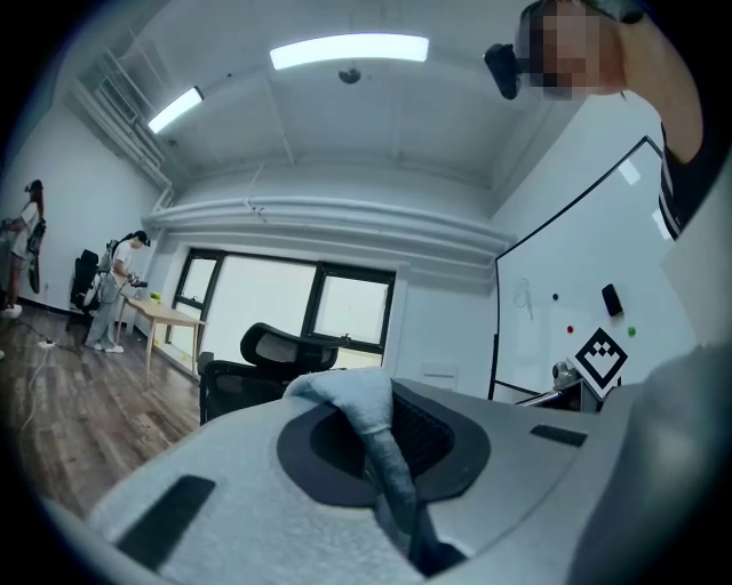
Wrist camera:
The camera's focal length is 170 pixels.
larger camera distance pixel column 353, row 318 or pixel column 421, row 213 ... Pixel column 353, row 318
relative depth pixel column 456, row 327 wrt pixel column 313, row 198 ... 0.26 metres
pixel column 251, row 320 z-depth ... 1.94 metres
Distance (pixel column 272, row 266, pixel column 313, row 198) ... 1.23 metres
pixel column 246, row 269 camera depth ... 2.12 metres
camera-to-pixel column 272, row 266 distance ... 2.12 metres
